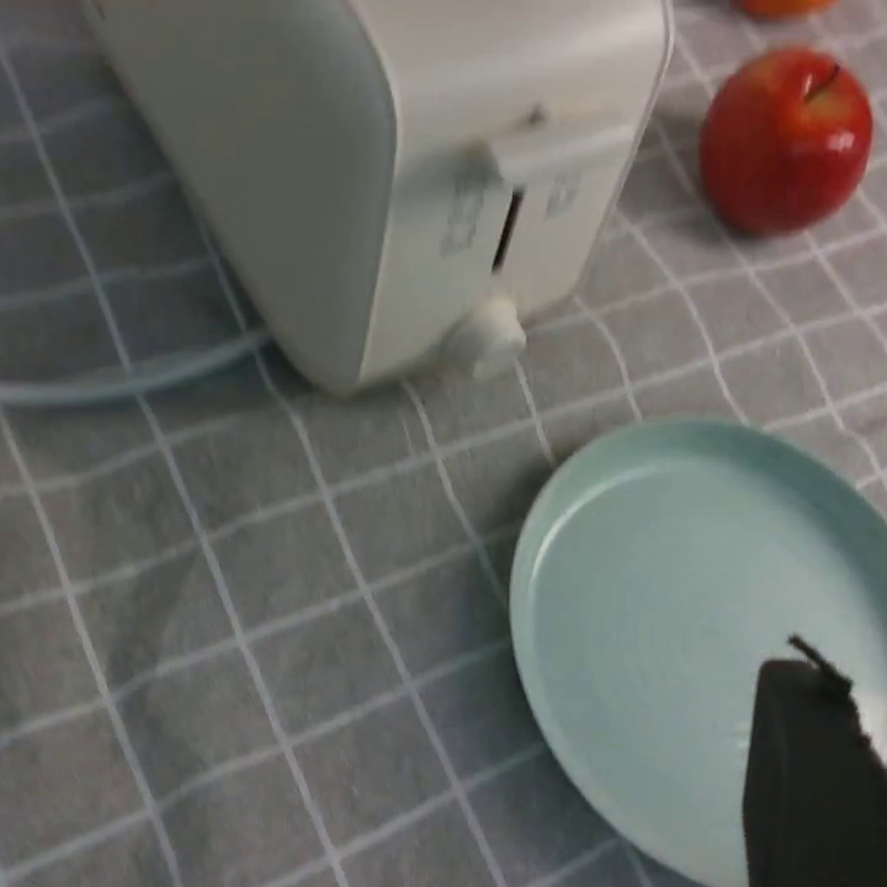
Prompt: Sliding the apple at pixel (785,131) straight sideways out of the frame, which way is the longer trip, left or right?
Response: Left

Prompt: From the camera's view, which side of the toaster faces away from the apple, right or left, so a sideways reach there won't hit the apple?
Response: Left

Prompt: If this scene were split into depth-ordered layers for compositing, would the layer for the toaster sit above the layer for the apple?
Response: Yes

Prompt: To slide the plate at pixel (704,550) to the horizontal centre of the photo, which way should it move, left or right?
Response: Left

